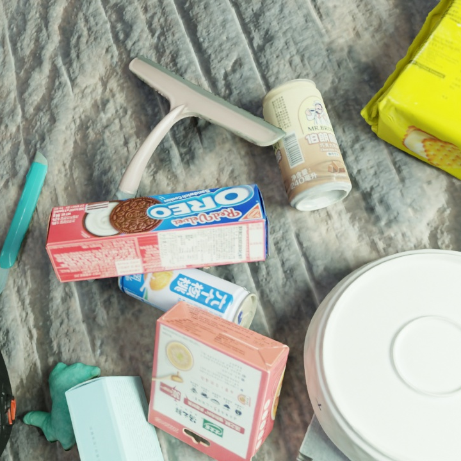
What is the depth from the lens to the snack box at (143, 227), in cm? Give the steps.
Opposite edges: (46, 245), (267, 221)
Real span parallel to the image plane ≈ 21.6 cm
Span in pixels = √((267 - 46)² + (245 - 221)²) = 222 px
Focal length ≈ 590 px
Depth = focal length × real span / span in pixels = 590 × 21.6 / 222 = 57.4 cm
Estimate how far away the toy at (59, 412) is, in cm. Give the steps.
Opposite edges: (77, 362), (49, 441)
Real span parallel to the image plane ≈ 9.1 cm
Span in pixels = √((77 - 49)² + (441 - 362)²) = 84 px
Depth = focal length × real span / span in pixels = 590 × 9.1 / 84 = 63.9 cm
